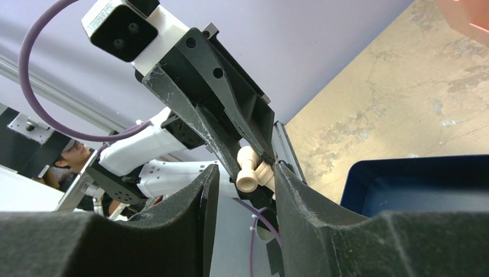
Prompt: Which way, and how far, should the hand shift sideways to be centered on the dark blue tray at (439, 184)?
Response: About 9.9 inches to the right.

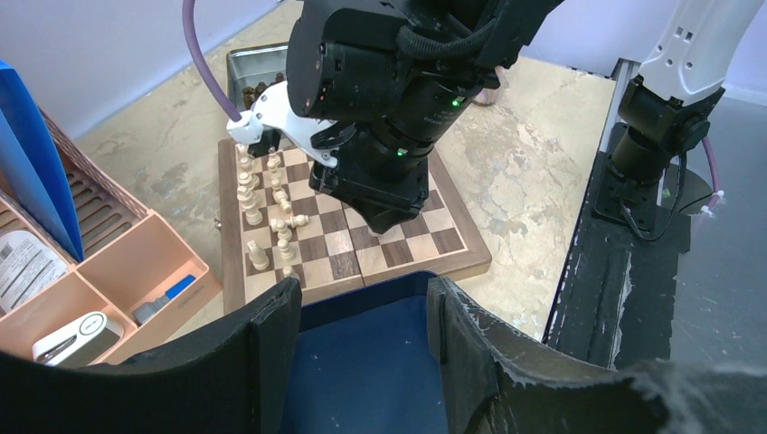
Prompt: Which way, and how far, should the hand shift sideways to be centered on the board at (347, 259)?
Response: About 1.5 inches to the left.

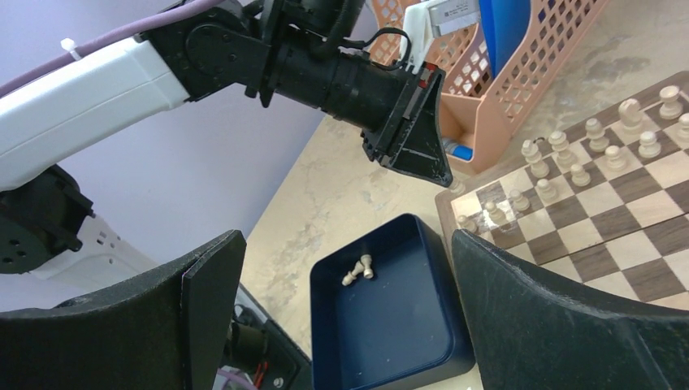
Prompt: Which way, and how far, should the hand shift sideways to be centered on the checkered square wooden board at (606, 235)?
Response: About 9.3 inches to the right.

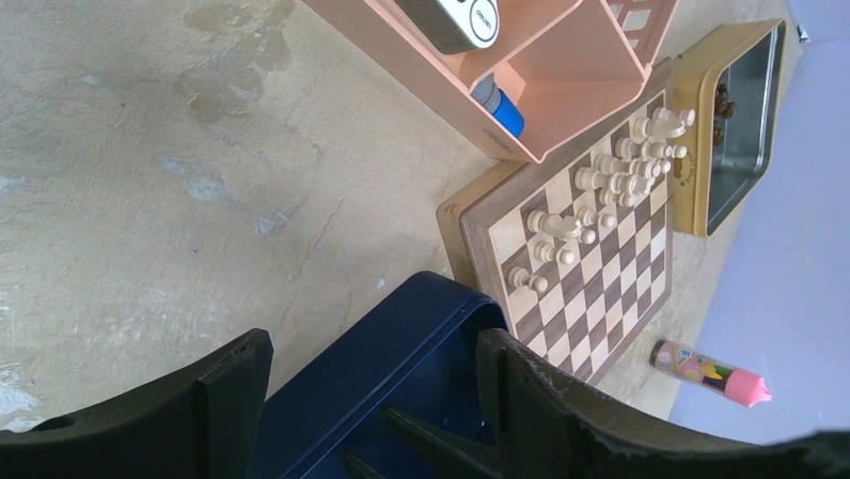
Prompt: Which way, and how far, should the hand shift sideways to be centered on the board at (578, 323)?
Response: About 6.7 inches to the right.

